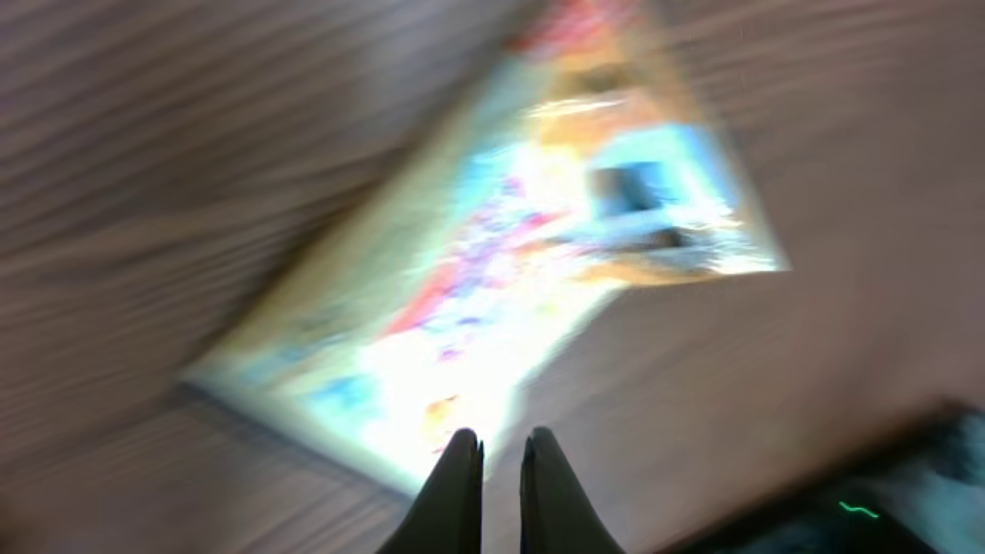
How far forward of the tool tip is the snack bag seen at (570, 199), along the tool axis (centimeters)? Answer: about 14.9 cm
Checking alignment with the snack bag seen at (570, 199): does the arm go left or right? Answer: right
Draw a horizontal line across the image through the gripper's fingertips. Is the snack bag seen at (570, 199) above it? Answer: yes
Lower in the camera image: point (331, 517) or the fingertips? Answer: point (331, 517)
